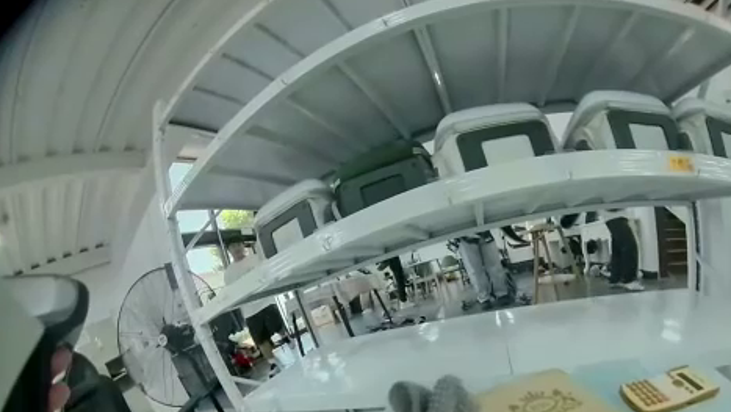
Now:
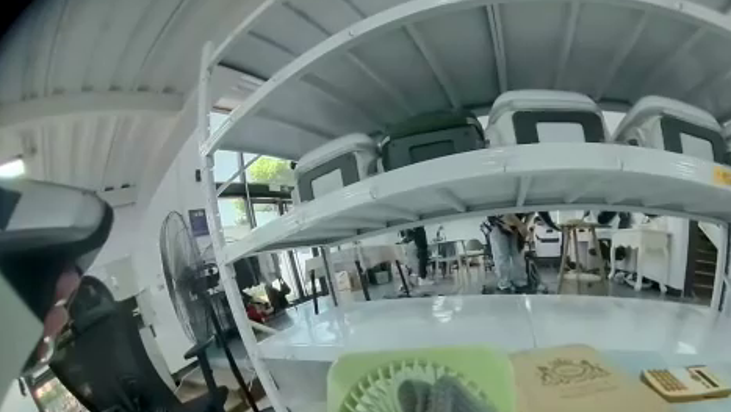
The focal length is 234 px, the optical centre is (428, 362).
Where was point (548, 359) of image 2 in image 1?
[519, 394]
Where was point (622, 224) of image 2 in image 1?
[588, 219]
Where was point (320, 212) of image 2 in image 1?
[282, 267]
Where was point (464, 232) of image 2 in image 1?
[435, 253]
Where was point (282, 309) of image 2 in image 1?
[269, 350]
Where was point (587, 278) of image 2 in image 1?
[563, 277]
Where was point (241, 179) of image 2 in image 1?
[213, 227]
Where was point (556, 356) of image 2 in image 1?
[527, 389]
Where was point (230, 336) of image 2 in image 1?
[217, 388]
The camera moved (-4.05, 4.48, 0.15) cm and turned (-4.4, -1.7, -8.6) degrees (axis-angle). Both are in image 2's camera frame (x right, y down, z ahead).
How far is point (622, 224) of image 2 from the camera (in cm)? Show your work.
In image 1: (588, 219)
Lens distortion: too large to triangulate
Estimated depth ≈ 286.8 cm
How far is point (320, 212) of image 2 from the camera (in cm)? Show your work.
In image 1: (282, 267)
Lens distortion: too large to triangulate
Estimated depth ≈ 46.5 cm
